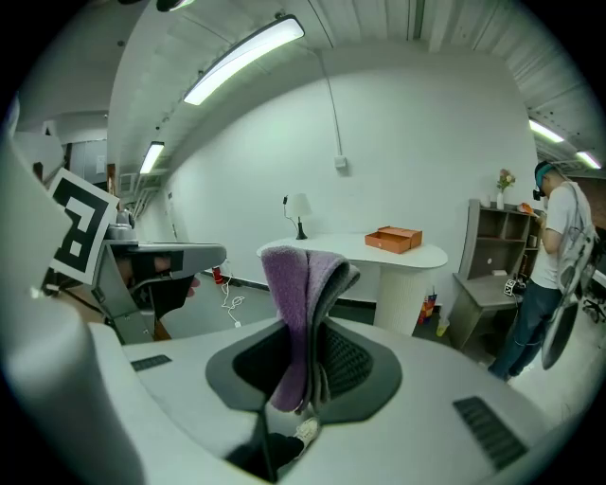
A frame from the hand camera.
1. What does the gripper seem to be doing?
It seems to be holding or carrying some folded fabric.
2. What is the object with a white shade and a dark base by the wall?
It is a table lamp.
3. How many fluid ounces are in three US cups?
There are 24 US fluid ounces in three US cups.
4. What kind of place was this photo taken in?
An indoor room with white walls
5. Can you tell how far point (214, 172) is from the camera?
around 1.616 metres
